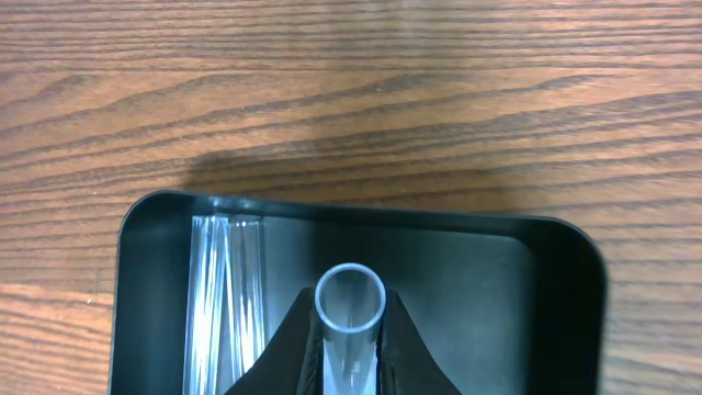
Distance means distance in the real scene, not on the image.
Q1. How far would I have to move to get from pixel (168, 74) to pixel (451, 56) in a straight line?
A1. 5.9 inches

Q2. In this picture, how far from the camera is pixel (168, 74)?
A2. 7.6 inches

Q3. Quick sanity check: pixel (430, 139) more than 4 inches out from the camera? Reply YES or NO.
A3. YES

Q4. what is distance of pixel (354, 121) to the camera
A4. 7.0 inches

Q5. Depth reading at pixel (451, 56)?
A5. 6.8 inches

